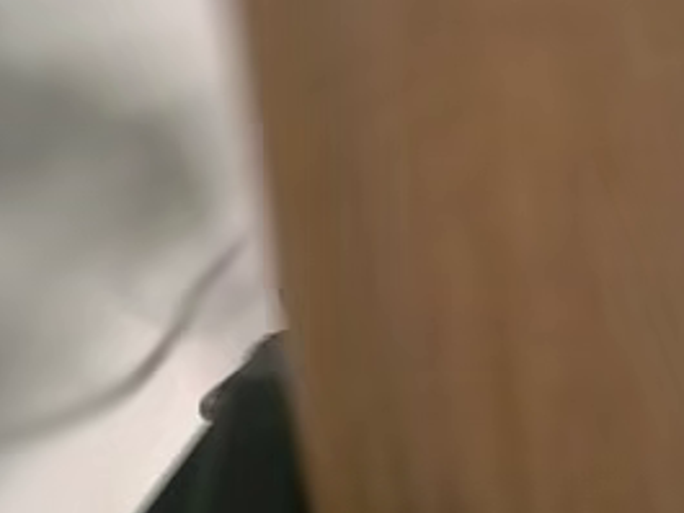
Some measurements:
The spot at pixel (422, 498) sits 6 cm from the camera.
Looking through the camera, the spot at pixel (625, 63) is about 6 cm away.
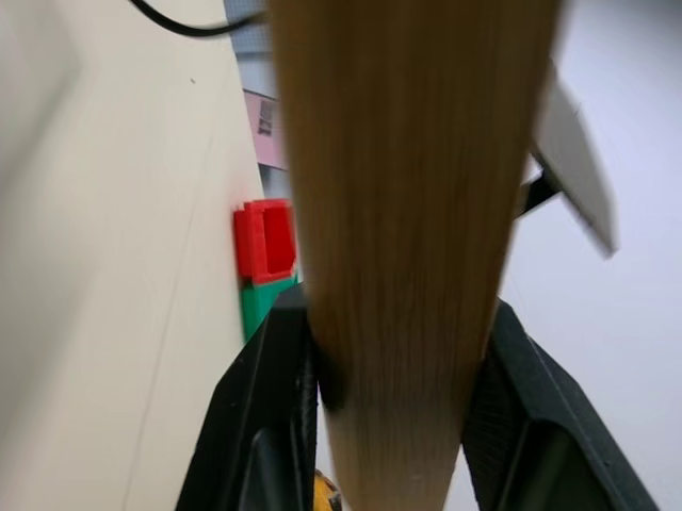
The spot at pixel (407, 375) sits 7 cm from the camera.
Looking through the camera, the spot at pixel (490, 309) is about 6 cm away.
